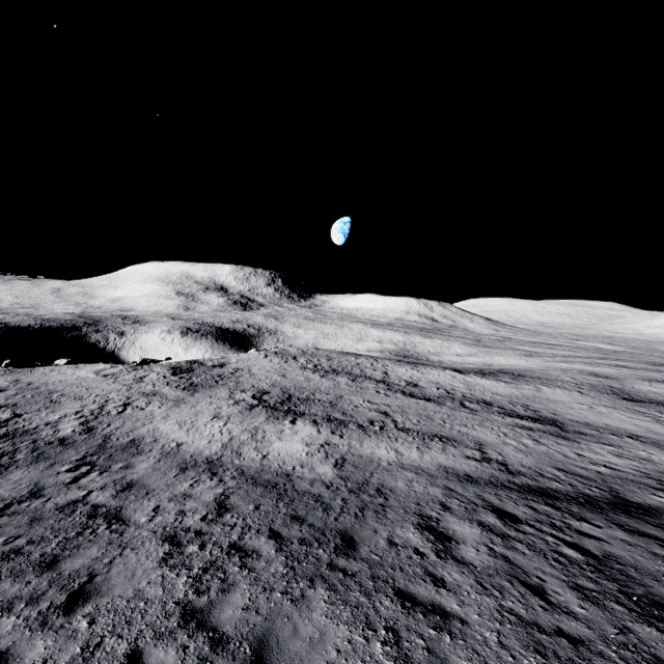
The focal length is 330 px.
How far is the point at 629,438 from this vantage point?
75.2 ft

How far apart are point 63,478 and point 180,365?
2815 centimetres

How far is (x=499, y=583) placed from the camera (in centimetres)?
728

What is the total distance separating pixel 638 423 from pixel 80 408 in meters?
42.6

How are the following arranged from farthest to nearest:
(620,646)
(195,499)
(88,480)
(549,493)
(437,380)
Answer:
1. (437,380)
2. (549,493)
3. (88,480)
4. (195,499)
5. (620,646)

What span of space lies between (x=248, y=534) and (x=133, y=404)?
19077 millimetres

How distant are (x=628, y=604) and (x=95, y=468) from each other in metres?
16.9

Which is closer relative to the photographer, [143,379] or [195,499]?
[195,499]

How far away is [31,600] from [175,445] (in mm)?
10487

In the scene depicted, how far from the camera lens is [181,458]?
15.0 meters

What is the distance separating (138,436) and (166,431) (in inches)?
55.9

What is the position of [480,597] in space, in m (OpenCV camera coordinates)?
(3.05, 5.44, 6.81)

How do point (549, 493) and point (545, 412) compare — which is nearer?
point (549, 493)

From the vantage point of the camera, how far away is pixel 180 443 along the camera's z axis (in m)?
16.8

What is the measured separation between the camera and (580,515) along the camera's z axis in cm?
1115

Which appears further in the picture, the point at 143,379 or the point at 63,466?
the point at 143,379

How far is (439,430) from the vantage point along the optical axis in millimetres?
21781

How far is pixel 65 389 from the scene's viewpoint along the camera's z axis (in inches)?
1046

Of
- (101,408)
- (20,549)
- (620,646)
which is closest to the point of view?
(620,646)

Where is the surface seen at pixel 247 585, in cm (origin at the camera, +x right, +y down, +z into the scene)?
(-172, 517, 676)

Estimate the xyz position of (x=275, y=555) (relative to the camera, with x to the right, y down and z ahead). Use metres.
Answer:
(-1.34, 5.28, 7.84)

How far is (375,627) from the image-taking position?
5.84m

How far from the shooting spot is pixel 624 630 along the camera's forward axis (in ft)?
20.0
